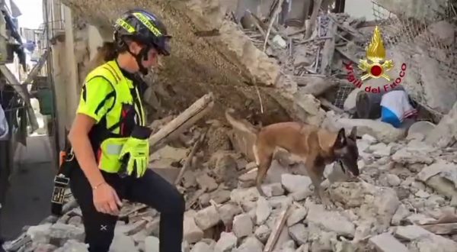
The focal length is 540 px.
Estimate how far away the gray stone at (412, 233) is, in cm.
359.2
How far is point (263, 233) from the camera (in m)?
4.133
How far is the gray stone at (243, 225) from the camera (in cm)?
428.9
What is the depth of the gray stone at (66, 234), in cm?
417.6
